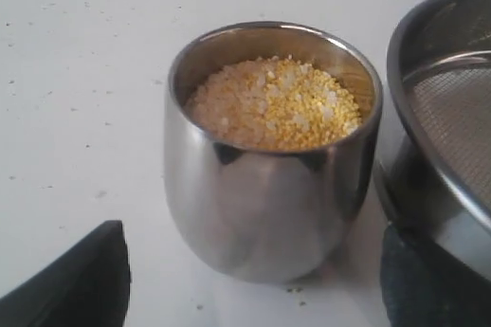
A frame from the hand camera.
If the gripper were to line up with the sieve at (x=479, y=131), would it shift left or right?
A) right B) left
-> A
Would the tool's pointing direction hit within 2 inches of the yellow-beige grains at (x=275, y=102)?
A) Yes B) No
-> A
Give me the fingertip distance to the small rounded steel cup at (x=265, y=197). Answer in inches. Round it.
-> 1 inch.
